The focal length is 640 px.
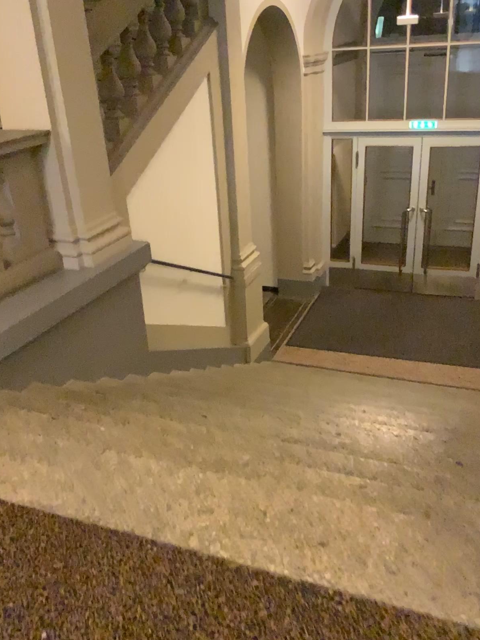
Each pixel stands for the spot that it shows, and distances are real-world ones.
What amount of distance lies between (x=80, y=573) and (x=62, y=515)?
10.4 inches

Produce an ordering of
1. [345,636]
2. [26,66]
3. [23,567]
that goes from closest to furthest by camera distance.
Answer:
[345,636]
[23,567]
[26,66]

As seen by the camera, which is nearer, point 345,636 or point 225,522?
point 345,636

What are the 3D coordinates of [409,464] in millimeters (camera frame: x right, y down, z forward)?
(720, 616, 2737)

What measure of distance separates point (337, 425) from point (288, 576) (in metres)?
1.75

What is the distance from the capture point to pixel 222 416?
3384mm

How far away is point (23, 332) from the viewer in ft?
11.7

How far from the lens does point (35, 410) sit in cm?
281

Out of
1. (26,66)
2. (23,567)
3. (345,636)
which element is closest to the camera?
(345,636)

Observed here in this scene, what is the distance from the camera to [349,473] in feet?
8.26

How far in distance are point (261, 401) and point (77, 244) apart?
1627 mm

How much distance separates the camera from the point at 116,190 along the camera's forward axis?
451cm

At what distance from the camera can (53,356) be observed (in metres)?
3.97

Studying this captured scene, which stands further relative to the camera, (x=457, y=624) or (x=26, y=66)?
(x=26, y=66)

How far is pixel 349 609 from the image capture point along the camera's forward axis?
1660mm

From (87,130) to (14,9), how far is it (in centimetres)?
79

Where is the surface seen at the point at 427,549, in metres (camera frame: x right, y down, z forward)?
(0.54, 0.66, 1.85)

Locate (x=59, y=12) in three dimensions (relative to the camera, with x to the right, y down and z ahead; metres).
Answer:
(-1.07, -1.83, 3.84)

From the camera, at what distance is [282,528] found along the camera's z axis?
195cm

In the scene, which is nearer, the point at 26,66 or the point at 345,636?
the point at 345,636

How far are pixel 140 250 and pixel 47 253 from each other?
2.13 ft

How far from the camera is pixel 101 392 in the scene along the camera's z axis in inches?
149

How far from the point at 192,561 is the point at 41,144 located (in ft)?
9.58
